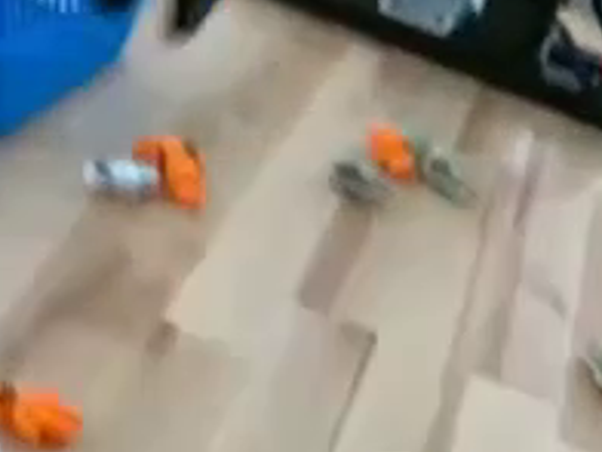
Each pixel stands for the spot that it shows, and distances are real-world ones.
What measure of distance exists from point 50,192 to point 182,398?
13.4cm

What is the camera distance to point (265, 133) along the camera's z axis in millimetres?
551

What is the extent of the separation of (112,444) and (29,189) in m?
0.153

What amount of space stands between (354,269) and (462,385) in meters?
0.081

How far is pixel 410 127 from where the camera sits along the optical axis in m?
0.597

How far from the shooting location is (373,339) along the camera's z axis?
439 mm

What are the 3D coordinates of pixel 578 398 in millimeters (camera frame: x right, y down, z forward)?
(126, 78, 442)

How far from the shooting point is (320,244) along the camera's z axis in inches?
19.11

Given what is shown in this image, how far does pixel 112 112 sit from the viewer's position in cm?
53.0

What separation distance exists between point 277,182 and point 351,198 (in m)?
0.039

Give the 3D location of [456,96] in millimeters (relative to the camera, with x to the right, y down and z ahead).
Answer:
(99, -81, 640)

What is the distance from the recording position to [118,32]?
1.810ft

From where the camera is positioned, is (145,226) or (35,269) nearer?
(35,269)

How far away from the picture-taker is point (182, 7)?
0.225m

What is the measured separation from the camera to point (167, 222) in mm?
469

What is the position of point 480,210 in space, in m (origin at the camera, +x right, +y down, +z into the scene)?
(0.099, -0.008, 0.546)

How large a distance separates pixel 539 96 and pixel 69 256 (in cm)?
35.6

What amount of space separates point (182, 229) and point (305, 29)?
23.8 cm

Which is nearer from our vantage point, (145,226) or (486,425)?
(486,425)

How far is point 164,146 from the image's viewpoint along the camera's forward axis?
1.613ft
